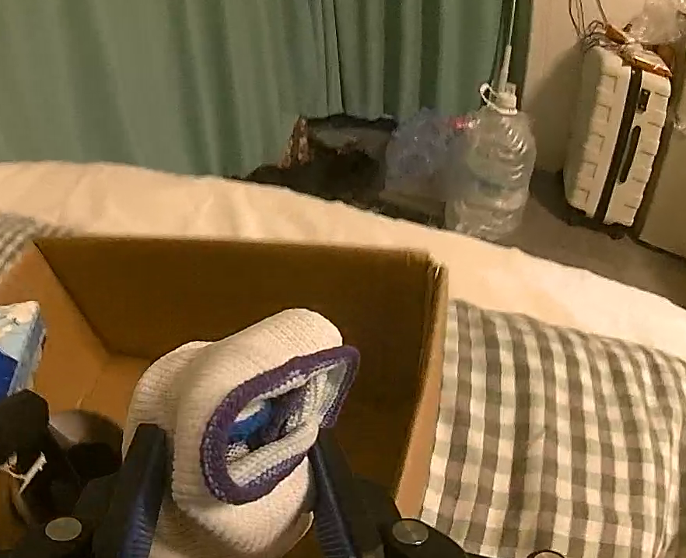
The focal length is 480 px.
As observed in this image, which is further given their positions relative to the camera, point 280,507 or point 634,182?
point 634,182

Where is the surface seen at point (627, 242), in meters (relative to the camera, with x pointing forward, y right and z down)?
(1.681, 1.158, -0.163)

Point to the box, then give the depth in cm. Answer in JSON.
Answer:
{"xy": [237, 276], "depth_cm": 22.4}

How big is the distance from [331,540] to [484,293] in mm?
406

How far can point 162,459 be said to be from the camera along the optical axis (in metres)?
0.094

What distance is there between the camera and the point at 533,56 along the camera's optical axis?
5.904 feet

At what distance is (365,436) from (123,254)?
0.535ft

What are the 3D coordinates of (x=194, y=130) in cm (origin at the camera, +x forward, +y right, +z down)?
(137.0, -43.8, -46.3)

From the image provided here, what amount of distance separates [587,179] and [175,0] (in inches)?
58.74

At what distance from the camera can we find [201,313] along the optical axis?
0.822 ft

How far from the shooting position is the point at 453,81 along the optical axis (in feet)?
6.629

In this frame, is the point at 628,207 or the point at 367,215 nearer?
the point at 367,215

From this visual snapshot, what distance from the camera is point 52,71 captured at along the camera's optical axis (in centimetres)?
80.6

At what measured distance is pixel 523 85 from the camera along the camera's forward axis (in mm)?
1898

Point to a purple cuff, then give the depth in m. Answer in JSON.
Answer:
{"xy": [260, 424], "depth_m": 0.104}

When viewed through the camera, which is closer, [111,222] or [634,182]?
[111,222]

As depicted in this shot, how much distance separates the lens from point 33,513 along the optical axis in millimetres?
187

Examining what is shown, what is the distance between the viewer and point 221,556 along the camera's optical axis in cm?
9.9

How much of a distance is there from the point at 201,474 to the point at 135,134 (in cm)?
120.8
